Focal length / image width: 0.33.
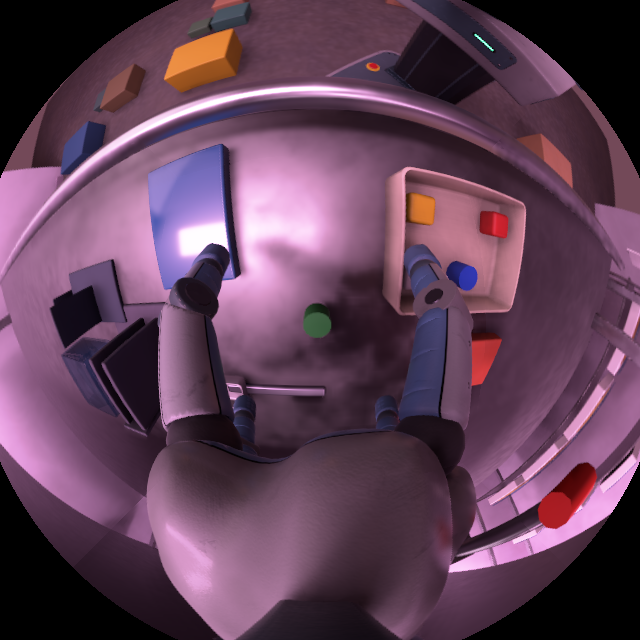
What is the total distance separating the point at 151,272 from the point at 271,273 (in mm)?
151

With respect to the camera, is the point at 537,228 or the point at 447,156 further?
the point at 537,228

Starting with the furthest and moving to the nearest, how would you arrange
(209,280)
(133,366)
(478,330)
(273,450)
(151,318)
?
1. (273,450)
2. (478,330)
3. (151,318)
4. (133,366)
5. (209,280)

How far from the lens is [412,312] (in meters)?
0.17

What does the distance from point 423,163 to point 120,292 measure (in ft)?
1.26

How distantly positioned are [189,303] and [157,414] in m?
0.22

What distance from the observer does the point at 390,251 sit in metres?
0.17

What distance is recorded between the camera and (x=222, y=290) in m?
0.20

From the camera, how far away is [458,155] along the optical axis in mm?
138

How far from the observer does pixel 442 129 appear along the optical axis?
96 mm

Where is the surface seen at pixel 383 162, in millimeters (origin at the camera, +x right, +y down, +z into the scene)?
(58, -144, 149)

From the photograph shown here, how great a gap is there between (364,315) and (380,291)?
0.03 m

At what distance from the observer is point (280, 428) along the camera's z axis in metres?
0.30

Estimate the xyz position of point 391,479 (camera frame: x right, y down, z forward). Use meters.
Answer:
(0.010, 0.023, 0.023)

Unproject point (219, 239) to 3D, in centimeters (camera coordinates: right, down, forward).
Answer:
(-8.8, -7.1, 16.1)

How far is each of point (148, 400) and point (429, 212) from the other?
34.1 cm

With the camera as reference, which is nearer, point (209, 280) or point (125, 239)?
point (209, 280)

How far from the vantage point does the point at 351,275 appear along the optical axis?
197mm

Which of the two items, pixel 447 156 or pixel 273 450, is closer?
pixel 447 156

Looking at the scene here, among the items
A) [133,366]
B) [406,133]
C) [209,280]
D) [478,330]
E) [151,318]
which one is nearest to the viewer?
[209,280]

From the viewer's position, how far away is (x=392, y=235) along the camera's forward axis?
15.8 centimetres

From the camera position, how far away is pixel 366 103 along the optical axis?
8.8cm

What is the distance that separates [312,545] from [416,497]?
1.6 centimetres
